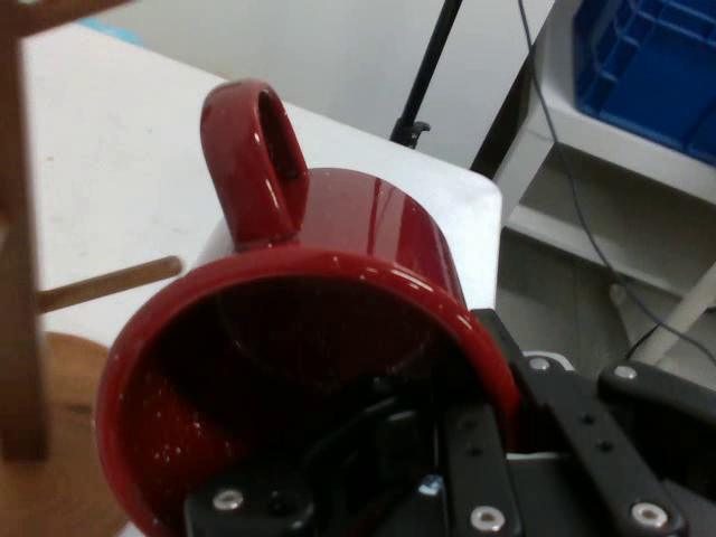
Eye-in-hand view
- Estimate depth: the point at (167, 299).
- About 0.132 metres.
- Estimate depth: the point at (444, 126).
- About 1.124 metres.
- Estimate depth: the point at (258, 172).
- About 0.136 metres.
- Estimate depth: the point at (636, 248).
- About 1.284 metres.
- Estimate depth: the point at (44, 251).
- About 0.483 metres.
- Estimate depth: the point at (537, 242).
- About 1.550 metres.
